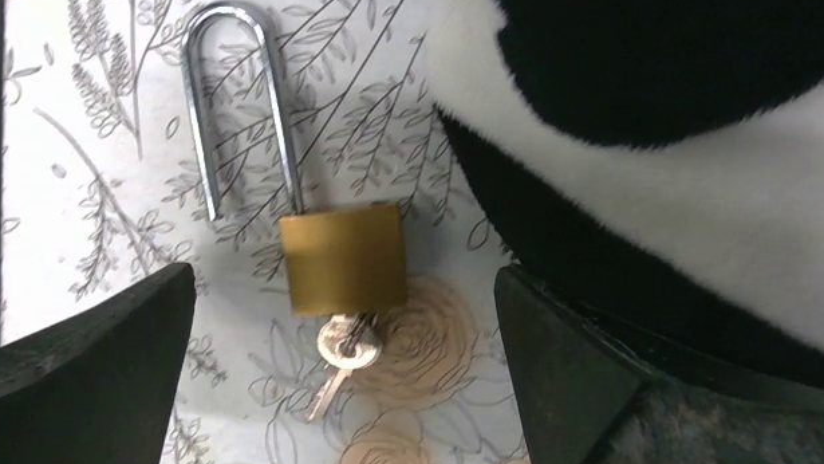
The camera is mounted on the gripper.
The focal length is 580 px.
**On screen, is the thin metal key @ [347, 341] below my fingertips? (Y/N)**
Y

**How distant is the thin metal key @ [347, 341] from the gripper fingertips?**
~2.1 centimeters

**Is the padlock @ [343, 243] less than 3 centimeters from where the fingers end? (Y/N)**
Y

